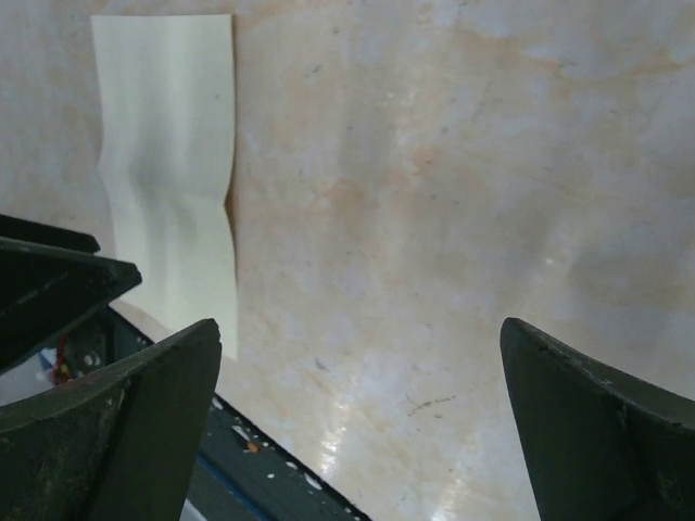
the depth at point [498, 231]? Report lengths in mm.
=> 189 millimeters
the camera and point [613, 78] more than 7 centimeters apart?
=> Yes
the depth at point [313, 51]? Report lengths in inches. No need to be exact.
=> 9 inches
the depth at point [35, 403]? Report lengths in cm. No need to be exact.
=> 9 centimeters
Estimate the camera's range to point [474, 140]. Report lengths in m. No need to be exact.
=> 0.19 meters
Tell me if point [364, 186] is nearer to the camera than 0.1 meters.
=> No
